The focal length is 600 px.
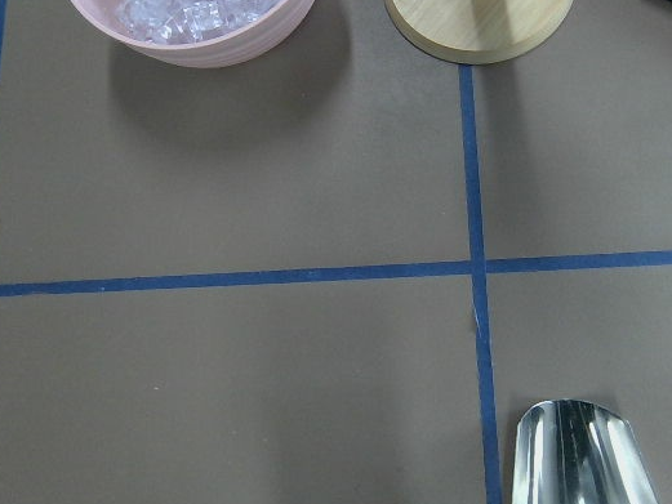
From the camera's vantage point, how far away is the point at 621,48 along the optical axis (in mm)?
438

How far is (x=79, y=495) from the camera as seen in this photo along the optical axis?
0.446 meters

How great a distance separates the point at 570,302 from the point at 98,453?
1.181 ft

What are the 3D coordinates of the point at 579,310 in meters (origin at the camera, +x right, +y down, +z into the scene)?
(0.170, 0.040, 0.412)

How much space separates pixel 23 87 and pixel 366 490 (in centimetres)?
43.1

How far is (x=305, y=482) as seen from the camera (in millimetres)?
422

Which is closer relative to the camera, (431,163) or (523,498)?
(523,498)

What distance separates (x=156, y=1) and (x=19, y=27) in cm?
16.9

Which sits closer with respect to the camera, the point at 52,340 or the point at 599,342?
the point at 599,342

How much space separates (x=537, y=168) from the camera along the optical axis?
433 mm

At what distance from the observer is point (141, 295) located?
465 mm

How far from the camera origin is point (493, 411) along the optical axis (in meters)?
0.410

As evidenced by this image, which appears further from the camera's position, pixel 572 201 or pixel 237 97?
pixel 237 97

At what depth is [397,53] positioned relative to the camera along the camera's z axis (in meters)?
0.465

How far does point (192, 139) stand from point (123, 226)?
0.088 m

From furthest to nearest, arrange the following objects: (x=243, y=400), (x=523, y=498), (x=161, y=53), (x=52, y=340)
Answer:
(x=52, y=340) > (x=243, y=400) > (x=161, y=53) > (x=523, y=498)

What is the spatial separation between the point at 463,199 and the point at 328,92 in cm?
13.7

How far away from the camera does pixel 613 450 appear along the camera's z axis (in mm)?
382

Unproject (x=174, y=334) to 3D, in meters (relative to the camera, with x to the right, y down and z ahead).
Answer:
(-0.122, 0.062, 0.455)

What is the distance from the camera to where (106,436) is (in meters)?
0.450

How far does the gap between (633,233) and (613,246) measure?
1.7 centimetres

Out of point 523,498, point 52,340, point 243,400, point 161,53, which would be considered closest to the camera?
point 523,498

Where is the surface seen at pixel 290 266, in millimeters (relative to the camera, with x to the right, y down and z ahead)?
(-34, 11, 450)
